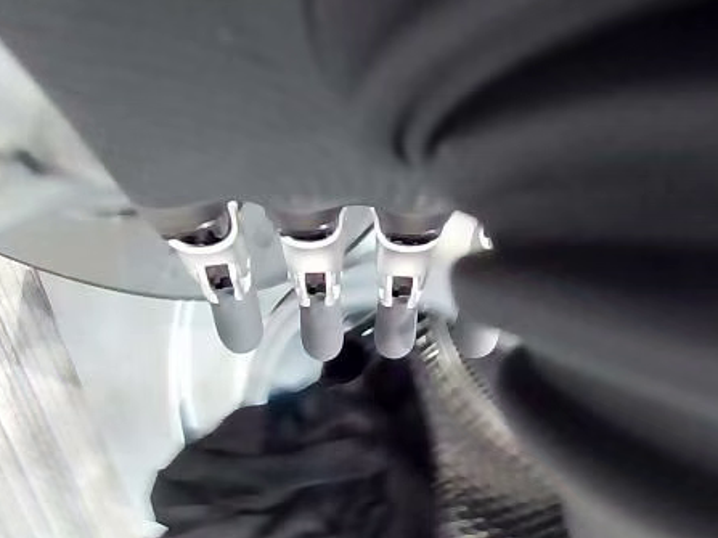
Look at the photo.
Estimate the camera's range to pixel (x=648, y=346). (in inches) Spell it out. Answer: Two inches.
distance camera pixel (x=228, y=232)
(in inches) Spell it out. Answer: Five inches.
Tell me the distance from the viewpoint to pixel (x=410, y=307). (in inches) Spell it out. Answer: Seven inches.
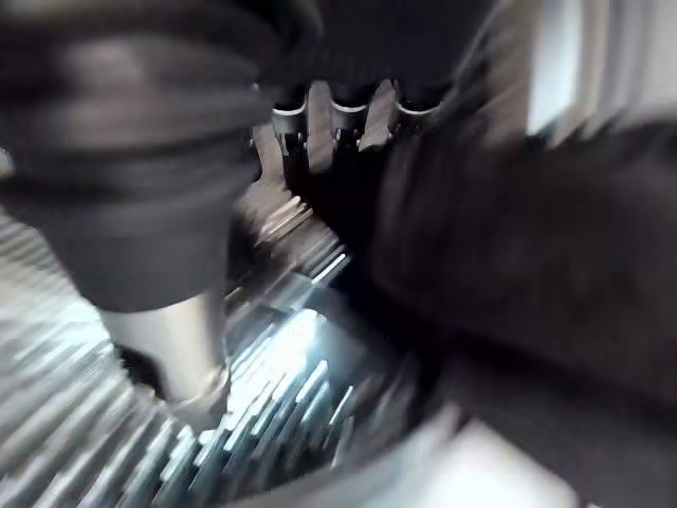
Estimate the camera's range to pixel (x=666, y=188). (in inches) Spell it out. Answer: Five inches.
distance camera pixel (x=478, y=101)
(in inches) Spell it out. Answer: Six inches.
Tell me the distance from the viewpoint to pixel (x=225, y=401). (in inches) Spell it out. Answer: Four inches.
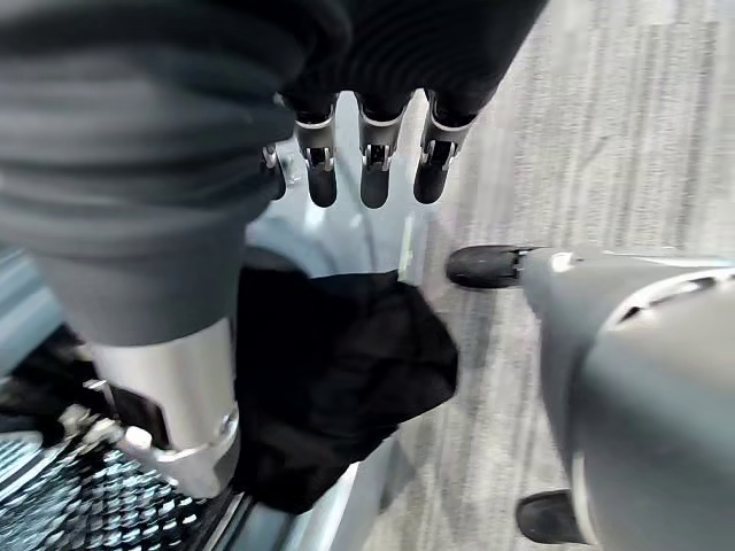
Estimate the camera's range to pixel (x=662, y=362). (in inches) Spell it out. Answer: Five inches.
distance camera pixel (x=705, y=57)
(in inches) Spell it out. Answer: Nineteen inches.
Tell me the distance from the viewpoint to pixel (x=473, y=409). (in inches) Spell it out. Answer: Twenty-three inches.
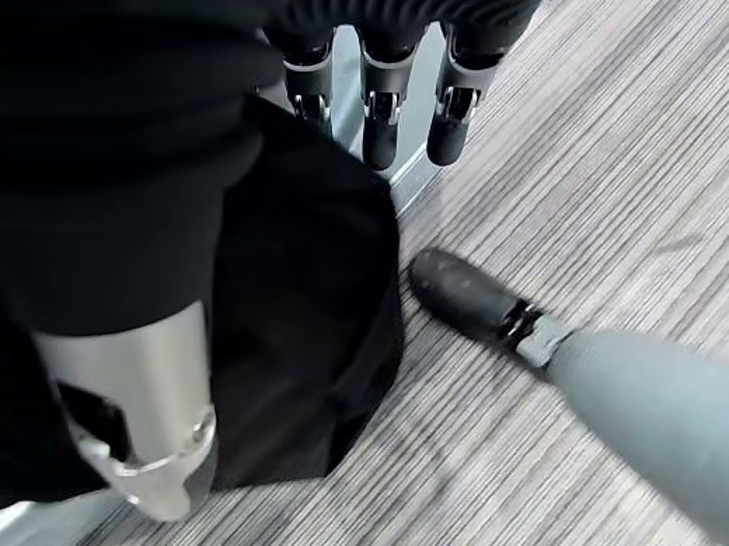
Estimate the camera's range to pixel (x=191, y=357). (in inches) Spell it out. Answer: Three inches.
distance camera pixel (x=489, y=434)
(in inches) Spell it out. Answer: Sixteen inches.
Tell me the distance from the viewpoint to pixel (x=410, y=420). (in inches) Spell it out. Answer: Sixteen inches.
